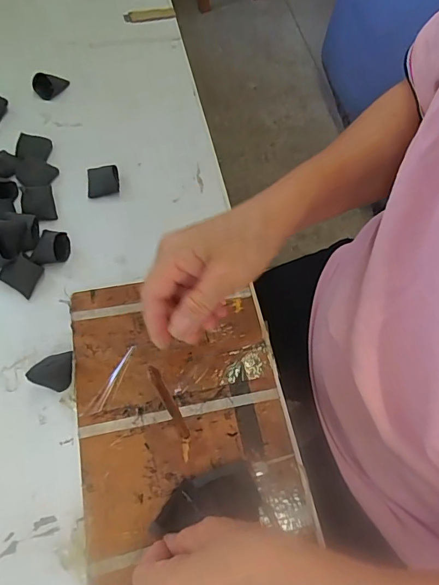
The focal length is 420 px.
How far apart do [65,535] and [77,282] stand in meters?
0.23

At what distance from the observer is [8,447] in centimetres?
36.2

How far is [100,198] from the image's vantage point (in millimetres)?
475

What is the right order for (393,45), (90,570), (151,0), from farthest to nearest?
1. (393,45)
2. (151,0)
3. (90,570)

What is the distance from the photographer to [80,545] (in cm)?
32.2

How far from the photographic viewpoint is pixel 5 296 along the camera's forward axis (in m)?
0.42

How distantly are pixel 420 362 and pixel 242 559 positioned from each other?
0.567 ft

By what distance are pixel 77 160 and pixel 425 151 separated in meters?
0.39

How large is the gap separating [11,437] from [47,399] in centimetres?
4.2

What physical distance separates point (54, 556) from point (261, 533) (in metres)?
0.17

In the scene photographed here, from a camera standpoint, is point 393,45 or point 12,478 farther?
point 393,45

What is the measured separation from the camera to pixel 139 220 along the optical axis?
1.547 ft

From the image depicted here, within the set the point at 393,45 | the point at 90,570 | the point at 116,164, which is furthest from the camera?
the point at 393,45

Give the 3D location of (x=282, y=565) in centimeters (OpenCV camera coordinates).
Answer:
(3.8, 16.4, 25.1)

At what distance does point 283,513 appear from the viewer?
339 mm

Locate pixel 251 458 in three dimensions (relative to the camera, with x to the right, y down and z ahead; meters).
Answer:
(0.028, 0.141, 0.354)

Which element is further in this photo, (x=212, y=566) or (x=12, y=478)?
(x=12, y=478)

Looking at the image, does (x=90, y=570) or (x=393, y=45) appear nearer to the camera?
(x=90, y=570)

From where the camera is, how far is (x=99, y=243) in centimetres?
45.4

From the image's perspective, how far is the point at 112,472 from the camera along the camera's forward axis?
1.129 feet

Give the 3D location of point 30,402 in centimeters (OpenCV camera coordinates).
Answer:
(-17.1, 10.0, 37.7)

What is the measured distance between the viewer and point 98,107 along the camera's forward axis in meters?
0.54

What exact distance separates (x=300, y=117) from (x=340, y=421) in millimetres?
1448
